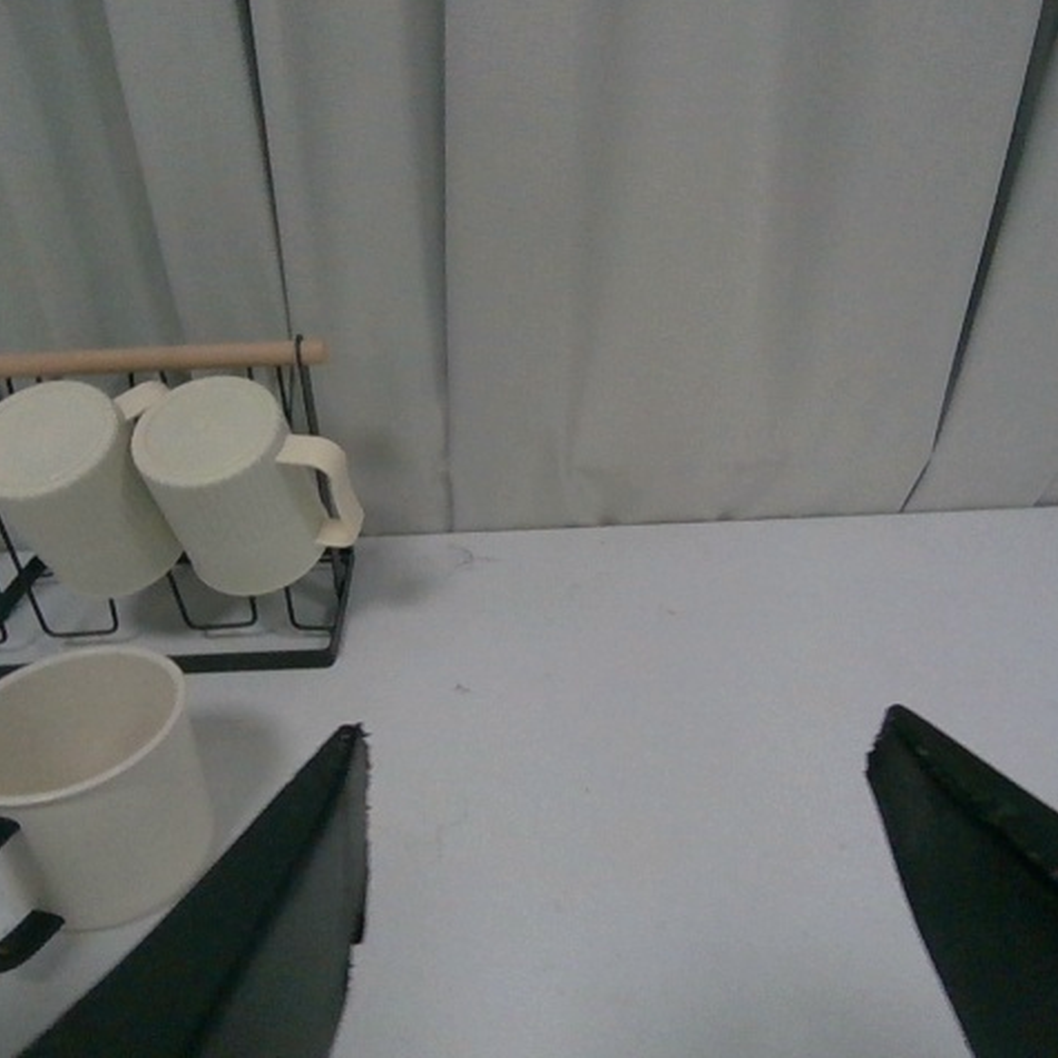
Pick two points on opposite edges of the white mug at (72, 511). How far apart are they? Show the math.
Physical size ~ 11.3 cm
Edges: (61, 380), (79, 591)
Size in pixels = sqrt((79 - 61)**2 + (591 - 380)**2) = 212 px
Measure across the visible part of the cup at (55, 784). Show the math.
Physical size ~ 11.2 cm
Edges: (31, 667), (86, 929)
Size in pixels = sqrt((86 - 31)**2 + (929 - 667)**2) = 268 px
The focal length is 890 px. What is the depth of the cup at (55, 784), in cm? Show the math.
Distance = focal length * physical size / size in pixels = 890 * 11.2 / 268 = 37.2 cm
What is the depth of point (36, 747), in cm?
38.7
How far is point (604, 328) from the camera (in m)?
0.557
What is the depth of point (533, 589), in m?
0.590
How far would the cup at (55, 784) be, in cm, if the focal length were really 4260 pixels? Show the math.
Distance = focal length * physical size / size in pixels = 4260 * 11.2 / 268 = 178.0 cm
